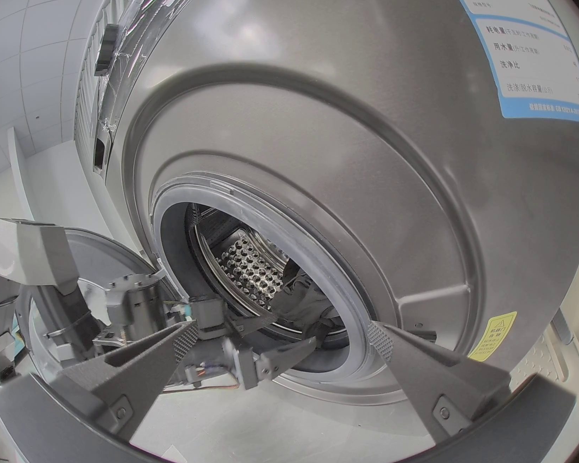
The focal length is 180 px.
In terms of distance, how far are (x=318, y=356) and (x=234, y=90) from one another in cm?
32.5

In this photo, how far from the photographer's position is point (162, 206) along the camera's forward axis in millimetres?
169

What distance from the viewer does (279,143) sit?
8.5 centimetres

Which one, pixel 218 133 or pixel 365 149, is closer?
pixel 365 149

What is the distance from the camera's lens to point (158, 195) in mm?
164

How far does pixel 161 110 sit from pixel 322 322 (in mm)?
337

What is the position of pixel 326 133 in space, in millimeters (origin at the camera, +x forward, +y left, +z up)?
(71, -16, 41)

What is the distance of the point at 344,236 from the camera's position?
96mm

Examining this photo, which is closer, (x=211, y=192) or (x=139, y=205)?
(x=211, y=192)

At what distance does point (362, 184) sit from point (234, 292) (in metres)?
0.36

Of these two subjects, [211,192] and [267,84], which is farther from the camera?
[211,192]

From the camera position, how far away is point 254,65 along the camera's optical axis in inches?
2.48

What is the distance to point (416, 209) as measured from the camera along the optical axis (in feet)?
0.23

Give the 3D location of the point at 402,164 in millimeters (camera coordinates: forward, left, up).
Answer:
(63, -44, 26)

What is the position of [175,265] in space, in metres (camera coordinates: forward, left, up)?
(0.269, 0.187, -0.058)

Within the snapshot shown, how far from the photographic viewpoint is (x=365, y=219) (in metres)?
0.09

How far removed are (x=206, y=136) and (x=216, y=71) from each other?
4.1cm

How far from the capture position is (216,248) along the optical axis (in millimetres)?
514

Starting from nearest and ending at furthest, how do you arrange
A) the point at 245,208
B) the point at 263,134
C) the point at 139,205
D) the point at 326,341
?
the point at 263,134 < the point at 245,208 < the point at 139,205 < the point at 326,341

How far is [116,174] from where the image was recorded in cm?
19.8

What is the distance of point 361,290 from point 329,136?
0.292 ft

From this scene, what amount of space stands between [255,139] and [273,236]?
0.06 m

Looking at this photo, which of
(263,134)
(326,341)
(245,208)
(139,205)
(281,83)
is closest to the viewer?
(281,83)
